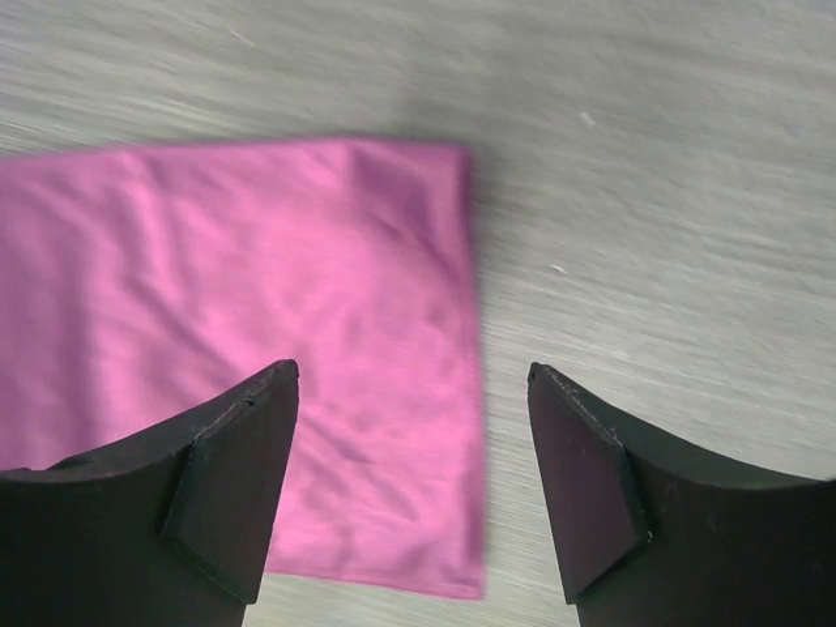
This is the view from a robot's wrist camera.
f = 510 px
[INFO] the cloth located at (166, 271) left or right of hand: left
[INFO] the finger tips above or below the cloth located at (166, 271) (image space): below
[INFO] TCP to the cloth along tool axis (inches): 4.2
